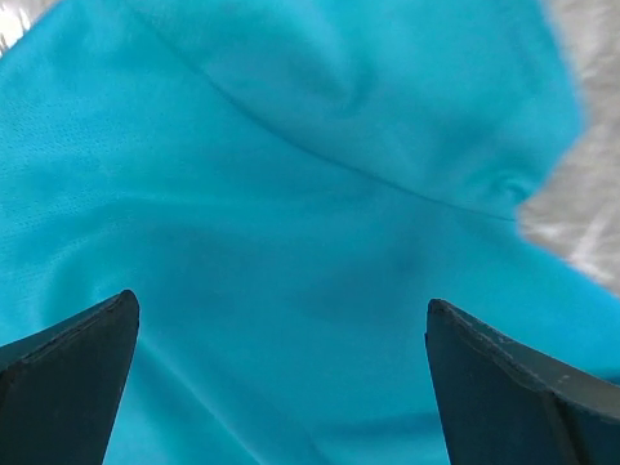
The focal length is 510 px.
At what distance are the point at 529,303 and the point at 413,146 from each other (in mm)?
97

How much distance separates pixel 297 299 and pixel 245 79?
0.288 feet

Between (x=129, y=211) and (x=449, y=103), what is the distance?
13.0 cm

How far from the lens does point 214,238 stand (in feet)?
0.636

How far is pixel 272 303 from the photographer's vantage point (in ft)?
0.671

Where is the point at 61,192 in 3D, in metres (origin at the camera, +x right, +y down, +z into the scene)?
(-0.088, -0.014, 0.177)

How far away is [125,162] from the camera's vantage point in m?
0.179

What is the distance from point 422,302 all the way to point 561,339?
0.079m

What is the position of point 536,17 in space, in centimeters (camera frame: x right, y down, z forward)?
(8.9, -8.5, 20.2)

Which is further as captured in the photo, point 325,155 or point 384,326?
point 384,326

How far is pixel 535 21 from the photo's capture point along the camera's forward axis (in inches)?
7.95

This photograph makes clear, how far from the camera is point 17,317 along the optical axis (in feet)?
0.601

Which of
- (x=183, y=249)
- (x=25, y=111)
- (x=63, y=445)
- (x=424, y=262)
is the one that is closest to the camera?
(x=63, y=445)

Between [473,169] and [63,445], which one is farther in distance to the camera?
[473,169]

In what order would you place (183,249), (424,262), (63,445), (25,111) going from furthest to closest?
(424,262) > (183,249) > (25,111) > (63,445)

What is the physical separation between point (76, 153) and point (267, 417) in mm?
132

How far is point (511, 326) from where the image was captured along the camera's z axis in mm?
235

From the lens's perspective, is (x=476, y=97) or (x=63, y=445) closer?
(x=63, y=445)

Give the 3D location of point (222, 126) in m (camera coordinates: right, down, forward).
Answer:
(-0.032, -0.038, 0.185)

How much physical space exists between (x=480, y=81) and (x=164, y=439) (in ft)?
0.643

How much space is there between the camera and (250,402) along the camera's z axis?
213 millimetres

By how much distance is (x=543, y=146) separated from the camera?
21.5cm

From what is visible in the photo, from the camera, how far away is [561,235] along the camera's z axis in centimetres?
23.0
